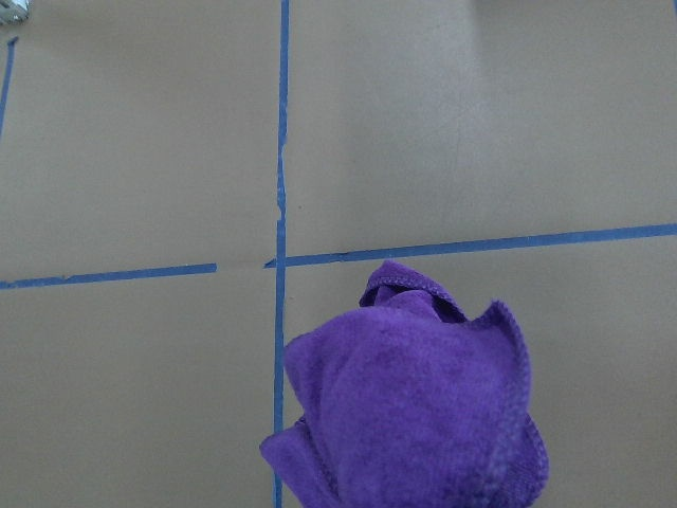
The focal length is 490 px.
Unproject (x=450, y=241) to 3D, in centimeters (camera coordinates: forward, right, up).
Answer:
(46.3, 10.4, 1.0)

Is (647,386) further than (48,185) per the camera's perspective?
No

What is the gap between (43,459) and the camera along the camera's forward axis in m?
0.513

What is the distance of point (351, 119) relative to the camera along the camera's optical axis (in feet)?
1.699

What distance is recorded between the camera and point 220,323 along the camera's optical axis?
500 millimetres

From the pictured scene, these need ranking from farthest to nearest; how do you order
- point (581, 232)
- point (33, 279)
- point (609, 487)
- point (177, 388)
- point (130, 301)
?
point (33, 279)
point (130, 301)
point (177, 388)
point (581, 232)
point (609, 487)

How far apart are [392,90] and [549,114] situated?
0.157m

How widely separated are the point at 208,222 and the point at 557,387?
376 mm

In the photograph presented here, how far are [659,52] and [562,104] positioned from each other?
9.9 centimetres

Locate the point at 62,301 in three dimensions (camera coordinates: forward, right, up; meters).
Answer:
(0.552, -0.313, -0.055)

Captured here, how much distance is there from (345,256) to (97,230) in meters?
0.297

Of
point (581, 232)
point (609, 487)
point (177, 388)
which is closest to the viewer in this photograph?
point (609, 487)

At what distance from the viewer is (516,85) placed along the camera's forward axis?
48.2 cm

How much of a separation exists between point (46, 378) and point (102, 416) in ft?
0.283

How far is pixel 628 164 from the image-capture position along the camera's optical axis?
0.439 metres

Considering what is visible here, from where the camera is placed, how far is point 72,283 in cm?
55.5

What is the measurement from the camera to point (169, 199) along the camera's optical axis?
549mm

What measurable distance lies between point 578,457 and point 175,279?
0.415 metres

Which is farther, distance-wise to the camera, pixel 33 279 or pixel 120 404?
pixel 33 279

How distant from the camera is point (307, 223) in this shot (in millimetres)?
502

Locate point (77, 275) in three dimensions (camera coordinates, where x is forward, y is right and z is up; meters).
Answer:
(0.556, -0.298, -0.026)

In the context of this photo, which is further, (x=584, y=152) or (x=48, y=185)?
(x=48, y=185)

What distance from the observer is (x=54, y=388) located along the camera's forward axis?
20.86 inches
